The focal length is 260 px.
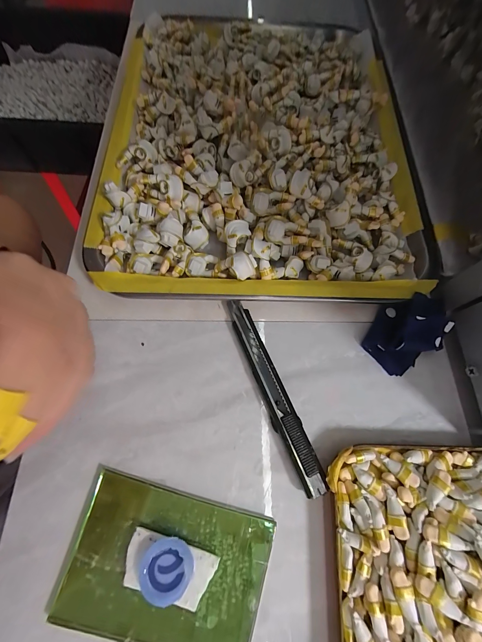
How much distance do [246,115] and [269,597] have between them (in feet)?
1.130

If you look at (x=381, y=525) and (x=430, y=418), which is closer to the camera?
(x=381, y=525)

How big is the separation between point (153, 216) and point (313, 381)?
16.8 cm

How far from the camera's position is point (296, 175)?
20.5 centimetres

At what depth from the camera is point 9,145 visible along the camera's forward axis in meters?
0.536

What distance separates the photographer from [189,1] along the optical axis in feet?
1.552

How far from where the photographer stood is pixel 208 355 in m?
0.188

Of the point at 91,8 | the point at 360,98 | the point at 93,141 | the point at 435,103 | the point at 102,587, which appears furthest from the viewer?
the point at 91,8

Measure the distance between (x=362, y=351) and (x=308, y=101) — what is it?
238 millimetres

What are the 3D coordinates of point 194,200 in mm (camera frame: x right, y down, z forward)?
(-37, -96, 211)

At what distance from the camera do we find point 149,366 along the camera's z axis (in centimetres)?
18.2

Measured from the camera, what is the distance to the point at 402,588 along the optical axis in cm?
12.7

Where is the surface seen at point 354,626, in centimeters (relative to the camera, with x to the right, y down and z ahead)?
(5.5, 14.9, 12.9)

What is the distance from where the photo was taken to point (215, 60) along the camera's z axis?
0.273 m

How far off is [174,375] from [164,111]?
23.2 centimetres

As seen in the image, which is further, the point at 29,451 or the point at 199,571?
the point at 29,451

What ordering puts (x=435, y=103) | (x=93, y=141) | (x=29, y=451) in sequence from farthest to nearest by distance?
(x=93, y=141), (x=435, y=103), (x=29, y=451)

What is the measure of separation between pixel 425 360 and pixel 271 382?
4.49 inches

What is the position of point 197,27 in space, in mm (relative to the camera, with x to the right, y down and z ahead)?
(-47, -316, 285)

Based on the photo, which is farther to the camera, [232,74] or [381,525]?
[232,74]

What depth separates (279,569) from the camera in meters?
0.146

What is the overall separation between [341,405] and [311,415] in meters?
0.022

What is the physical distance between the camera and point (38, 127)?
1.643 ft
